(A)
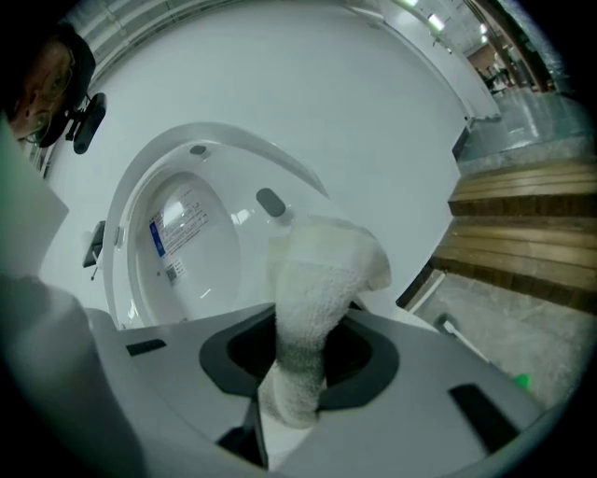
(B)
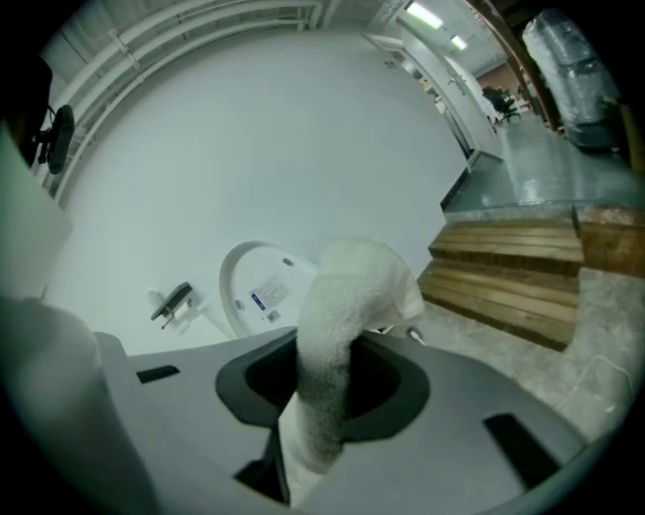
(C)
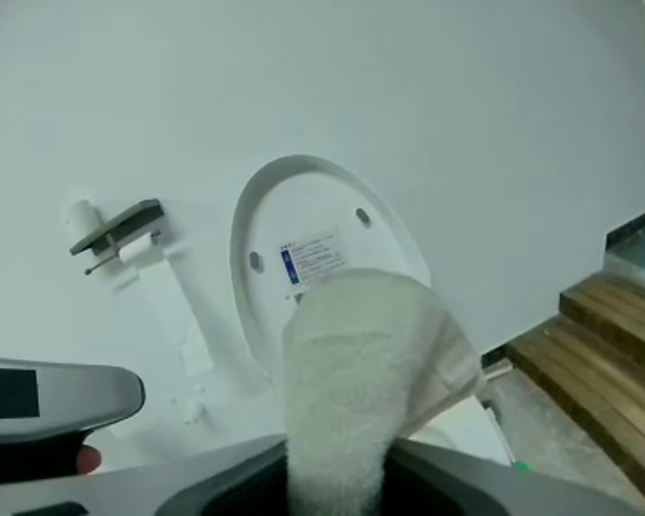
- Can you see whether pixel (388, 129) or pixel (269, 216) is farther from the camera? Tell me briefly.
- Pixel (388, 129) is deeper.
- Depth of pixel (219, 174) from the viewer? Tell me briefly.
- 27.5 in.
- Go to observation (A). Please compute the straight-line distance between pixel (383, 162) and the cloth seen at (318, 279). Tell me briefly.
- roughly 23.8 in
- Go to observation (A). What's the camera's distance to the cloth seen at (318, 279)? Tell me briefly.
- I'd say 3.2 in.
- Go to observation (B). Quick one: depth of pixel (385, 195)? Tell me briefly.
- Looks like 36.1 in.
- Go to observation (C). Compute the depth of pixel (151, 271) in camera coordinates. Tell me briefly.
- Pixel (151, 271) sits about 26.8 in away.
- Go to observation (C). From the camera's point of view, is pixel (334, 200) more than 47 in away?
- nope
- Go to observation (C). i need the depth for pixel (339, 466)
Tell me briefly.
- 2.5 in.
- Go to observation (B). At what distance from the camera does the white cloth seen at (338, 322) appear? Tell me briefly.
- 3.0 in, roughly.
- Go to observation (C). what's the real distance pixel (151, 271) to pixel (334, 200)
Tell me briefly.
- They're about 21.1 in apart.
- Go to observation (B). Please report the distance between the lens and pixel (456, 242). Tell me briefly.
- 35.0 in.
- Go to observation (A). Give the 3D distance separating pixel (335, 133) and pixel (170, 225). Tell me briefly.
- It comes to 21.9 in.
